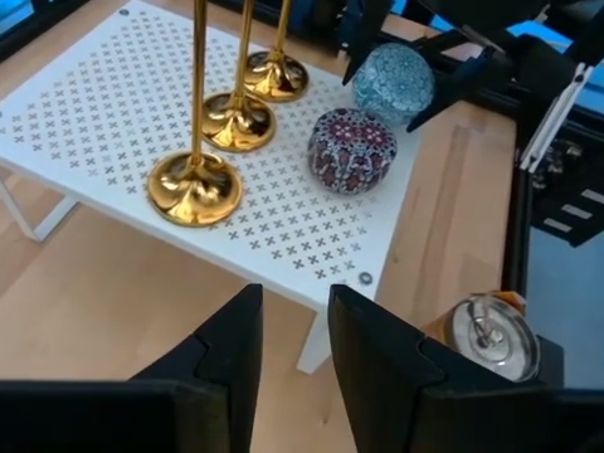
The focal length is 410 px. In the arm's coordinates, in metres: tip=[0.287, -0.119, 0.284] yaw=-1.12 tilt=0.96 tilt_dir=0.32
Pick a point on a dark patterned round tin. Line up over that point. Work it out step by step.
Dark patterned round tin: pixel (351, 142)
Spot straight below the gripper: (207, 443)
Error right in the picture ≈ 0.074 m
Error up in the picture ≈ 0.166 m
Picture right, in the arm's axes = (cos(yaw), sin(yaw)) = (cos(-1.12), sin(-1.12)) = (0.436, -0.900)
Picture up, in the arm's axes = (-sin(yaw), cos(yaw)) = (0.900, 0.436)
Move = error right × picture right + error up × picture up = 0.074 × (0.436, -0.900) + 0.166 × (0.900, 0.436) = (0.182, 0.006) m
Goal = tip + move = (0.287, -0.119) + (0.182, 0.006) = (0.469, -0.113) m
Length of the move = √(0.182² + 0.006²) = 0.182 m
Lined up already (within 0.02 m)? 0.182 ≥ 0.02, so no
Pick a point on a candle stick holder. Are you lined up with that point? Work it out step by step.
Candle stick holder: pixel (195, 181)
Spot straight below the gripper: (207, 443)
Error right in the picture ≈ -0.030 m
Error up in the picture ≈ 0.141 m
Picture right, in the arm's axes = (cos(yaw), sin(yaw)) = (cos(-1.12), sin(-1.12)) = (0.436, -0.900)
Picture up, in the arm's axes = (-sin(yaw), cos(yaw)) = (0.900, 0.436)
Move = error right × picture right + error up × picture up = -0.030 × (0.436, -0.900) + 0.141 × (0.900, 0.436) = (0.114, 0.088) m
Goal = tip + move = (0.287, -0.119) + (0.114, 0.088) = (0.401, -0.031) m
Length of the move = √(0.114² + 0.088²) = 0.144 m
Lined up (within 0.02 m)? 0.144 ≥ 0.02, so no
